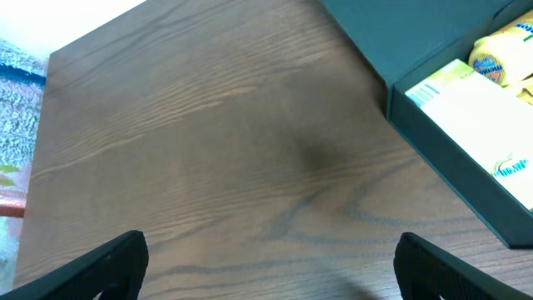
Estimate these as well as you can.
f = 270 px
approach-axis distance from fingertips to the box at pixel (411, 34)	9 inches
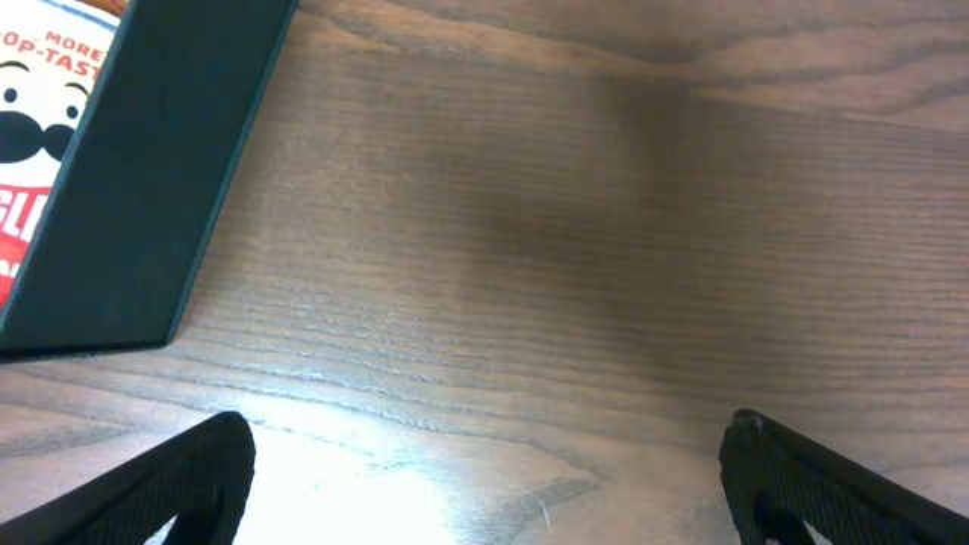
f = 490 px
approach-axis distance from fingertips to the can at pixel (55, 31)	4 inches
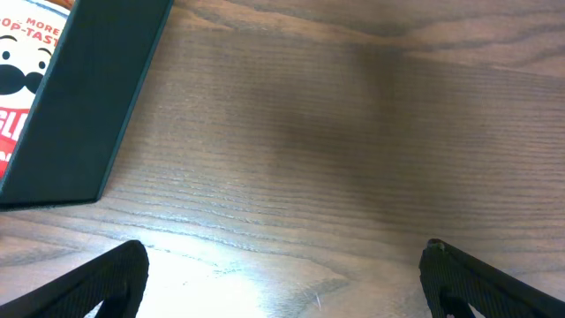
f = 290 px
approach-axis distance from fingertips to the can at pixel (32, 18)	4 inches
